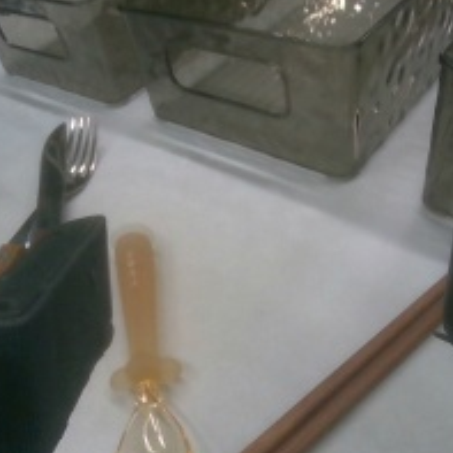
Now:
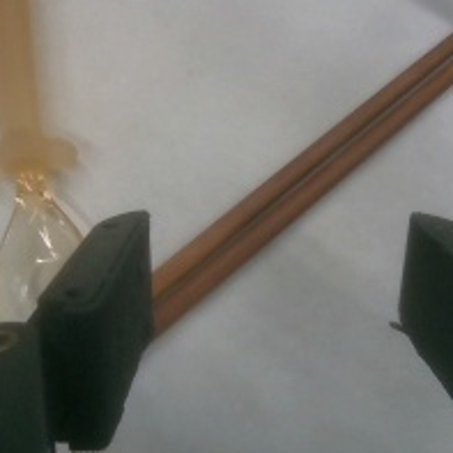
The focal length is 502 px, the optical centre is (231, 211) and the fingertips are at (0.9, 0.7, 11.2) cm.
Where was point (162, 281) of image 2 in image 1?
out of view
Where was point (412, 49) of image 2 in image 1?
[424, 281]
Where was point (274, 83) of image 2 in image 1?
[323, 314]
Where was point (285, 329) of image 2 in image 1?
out of view
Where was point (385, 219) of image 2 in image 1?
[427, 409]
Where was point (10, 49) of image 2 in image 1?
[142, 302]
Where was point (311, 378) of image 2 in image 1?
out of view
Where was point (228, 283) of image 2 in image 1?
out of view
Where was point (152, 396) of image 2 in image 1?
out of view
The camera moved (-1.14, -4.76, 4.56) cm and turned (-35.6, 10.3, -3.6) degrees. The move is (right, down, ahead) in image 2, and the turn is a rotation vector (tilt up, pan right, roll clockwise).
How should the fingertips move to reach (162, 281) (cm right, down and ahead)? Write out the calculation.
Same point in image 1: out of view, so can't triangulate
Depth ~ 14.0 cm
Right of the camera = (x - centre x) * depth / focal length = (162 - 231) * 14.0 / 502 = -1.9 cm
Down from the camera = (y - centre y) * depth / focal length = (281 - 211) * 14.0 / 502 = 2.0 cm
Offset = (right, down, depth) - fingertips = (-1.9, 2.0, 14.0) - (0.9, 0.7, 11.2) = (-2.8, 1.3, 2.8) cm
Is that point where the fingertips would close? no
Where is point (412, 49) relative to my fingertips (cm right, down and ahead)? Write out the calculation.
Same point in image 1: (424, 281)
Lens distortion: small
Corrected for the turn = (424, 281) rotated by (35.6, -10.3, 3.6) degrees = (344, -37)
Shift in y = -37 - 49 = -86 px
Pixels from centre = -37 - 211 = -248 px
Depth = (focal length * move down - pixels from centre * move ahead) / shift = (502 * (-4.76) - (-248) * 4.56) / (-86) = (-2389.52 - (-1130.88)) / (-86) = -1258.64 / (-86) = 14.6 cm
Right of the camera = (x - centre x) * depth / focal length = (412 - 231) * 14.6 / 502 = 5.3 cm
Down from the camera = (y - centre y) * depth / focal length = (49 - 211) * 14.6 / 502 = -4.7 cm
Offset = (right, down, depth) - fingertips = (5.3, -4.7, 14.6) - (0.9, 0.7, 11.2) = (4.4, -5.4, 3.4) cm
Is that point where the fingertips would close? no
